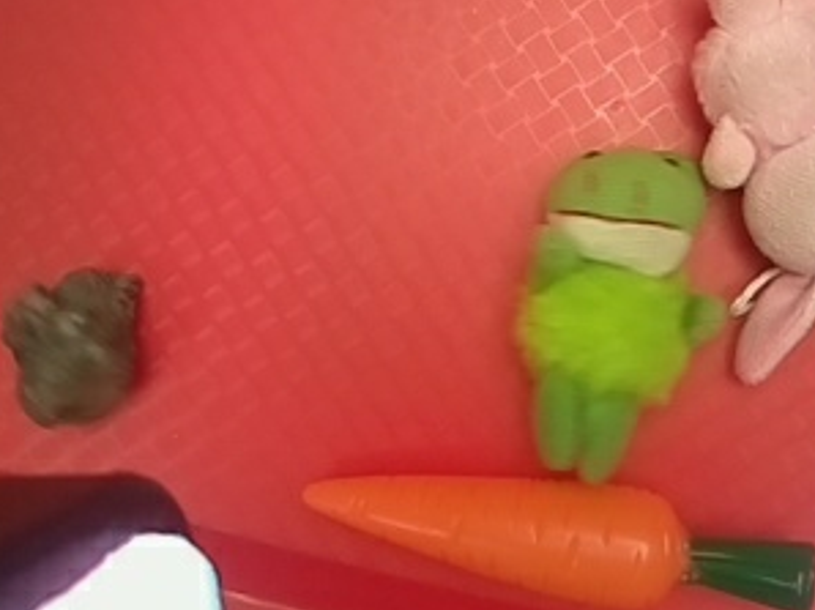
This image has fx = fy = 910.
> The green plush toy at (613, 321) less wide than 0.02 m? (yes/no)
No
